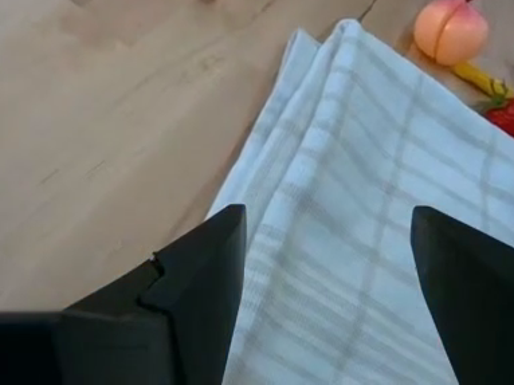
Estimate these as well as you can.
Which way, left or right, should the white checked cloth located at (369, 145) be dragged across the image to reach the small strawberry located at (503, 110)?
Right.
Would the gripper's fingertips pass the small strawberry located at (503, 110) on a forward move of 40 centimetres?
Yep.
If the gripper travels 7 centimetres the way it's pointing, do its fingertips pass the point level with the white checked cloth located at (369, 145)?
Nope.
